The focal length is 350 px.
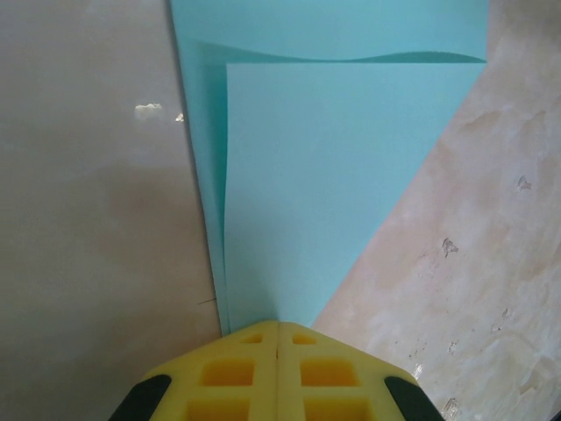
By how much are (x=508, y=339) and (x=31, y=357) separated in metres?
0.219

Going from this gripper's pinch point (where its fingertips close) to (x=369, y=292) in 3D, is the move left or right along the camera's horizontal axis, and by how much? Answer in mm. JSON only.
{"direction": "right", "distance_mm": 30}

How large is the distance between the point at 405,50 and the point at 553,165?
0.118m

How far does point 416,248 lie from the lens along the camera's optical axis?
0.391 feet

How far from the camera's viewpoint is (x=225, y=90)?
0.230ft

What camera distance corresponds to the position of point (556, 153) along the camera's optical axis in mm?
158

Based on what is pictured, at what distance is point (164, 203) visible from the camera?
0.069 m

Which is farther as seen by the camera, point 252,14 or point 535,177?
point 535,177

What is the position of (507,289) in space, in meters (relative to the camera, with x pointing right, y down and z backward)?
(0.115, 0.038, -0.169)

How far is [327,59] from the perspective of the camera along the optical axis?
8.1cm

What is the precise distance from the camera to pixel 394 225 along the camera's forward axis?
110 mm

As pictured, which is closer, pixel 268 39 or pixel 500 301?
pixel 268 39

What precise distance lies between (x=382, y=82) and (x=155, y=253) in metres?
0.072

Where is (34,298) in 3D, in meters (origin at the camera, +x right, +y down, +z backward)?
(-0.043, 0.015, -0.062)

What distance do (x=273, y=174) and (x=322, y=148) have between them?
0.050ft

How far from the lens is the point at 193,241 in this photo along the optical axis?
7.5cm

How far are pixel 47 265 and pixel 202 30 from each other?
5.2cm

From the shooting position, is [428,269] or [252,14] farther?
[428,269]

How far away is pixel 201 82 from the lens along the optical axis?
2.63 inches

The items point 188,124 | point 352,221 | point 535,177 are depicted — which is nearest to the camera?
point 188,124

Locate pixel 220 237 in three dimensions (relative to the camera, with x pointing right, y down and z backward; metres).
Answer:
(-0.012, 0.005, -0.078)

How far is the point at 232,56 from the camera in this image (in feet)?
0.227

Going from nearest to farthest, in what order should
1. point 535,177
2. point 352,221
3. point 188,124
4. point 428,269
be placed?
point 188,124 < point 352,221 < point 428,269 < point 535,177

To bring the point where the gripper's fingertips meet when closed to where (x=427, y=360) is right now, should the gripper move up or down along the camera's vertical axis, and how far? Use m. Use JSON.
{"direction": "down", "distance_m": 0.028}

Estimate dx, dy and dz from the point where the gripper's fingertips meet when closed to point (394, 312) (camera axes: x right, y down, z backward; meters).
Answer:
(0.042, 0.001, -0.029)

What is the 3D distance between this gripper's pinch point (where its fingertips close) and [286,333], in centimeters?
1.3

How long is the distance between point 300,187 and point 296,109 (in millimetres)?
19
